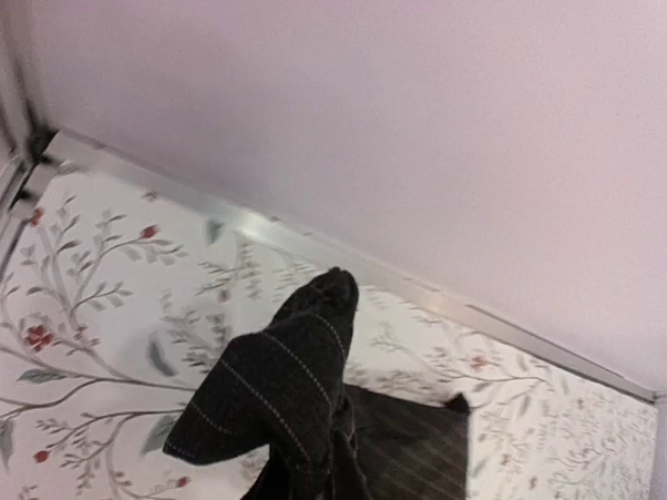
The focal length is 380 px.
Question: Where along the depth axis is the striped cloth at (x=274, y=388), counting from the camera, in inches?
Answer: 3.5 inches

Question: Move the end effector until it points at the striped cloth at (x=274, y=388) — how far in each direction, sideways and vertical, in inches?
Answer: Left: 0.4 inches, up: 0.8 inches

